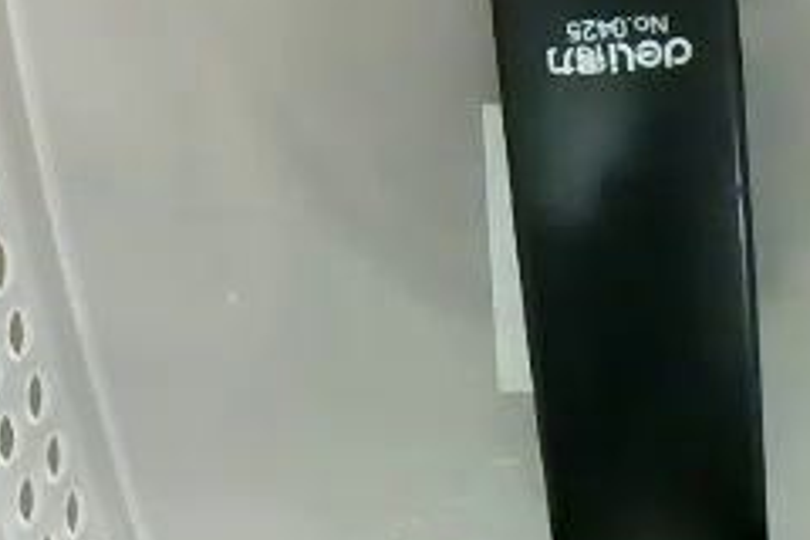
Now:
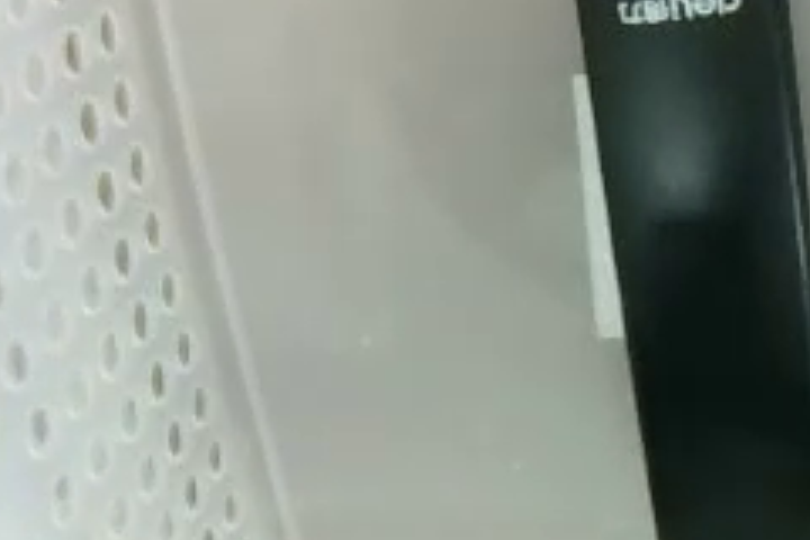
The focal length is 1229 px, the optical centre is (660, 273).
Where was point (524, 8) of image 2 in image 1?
[425, 24]
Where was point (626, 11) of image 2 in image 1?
[555, 59]
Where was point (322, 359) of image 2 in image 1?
[189, 403]
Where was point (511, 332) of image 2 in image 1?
[399, 381]
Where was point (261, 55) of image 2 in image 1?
[123, 67]
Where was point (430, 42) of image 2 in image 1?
[315, 59]
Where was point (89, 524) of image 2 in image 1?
out of view
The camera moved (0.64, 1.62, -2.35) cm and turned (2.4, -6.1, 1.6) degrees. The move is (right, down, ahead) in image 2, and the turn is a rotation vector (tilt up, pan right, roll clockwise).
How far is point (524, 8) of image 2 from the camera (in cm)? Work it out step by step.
Same point in image 1: (425, 24)
Lens distortion: small
With the camera's turn undone = (425, 24) rotated by (-2.4, 6.1, -1.6) degrees = (554, 85)
Disparity in y = 85 - 8 = 77 px
Pixels from centre = 85 - 273 = -188 px
Depth = (focal length * move down - pixels from centre * move ahead) / disparity = (1229 * 1.62 - (-188) * (-2.35)) / 77 = (1990.98 - 441.8) / 77 = 1549.18 / 77 = 20.1 cm
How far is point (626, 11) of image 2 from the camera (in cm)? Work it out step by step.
Same point in image 1: (555, 59)
Lens distortion: small
With the camera's turn undone = (555, 59) rotated by (-2.4, 6.1, -1.6) degrees = (681, 114)
Disparity in y = 114 - 11 = 103 px
Pixels from centre = 114 - 273 = -159 px
Depth = (focal length * move down - pixels from centre * move ahead) / disparity = (1229 * 1.62 - (-159) * (-2.35)) / 103 = (1990.98 - 373.65) / 103 = 1617.33 / 103 = 15.7 cm
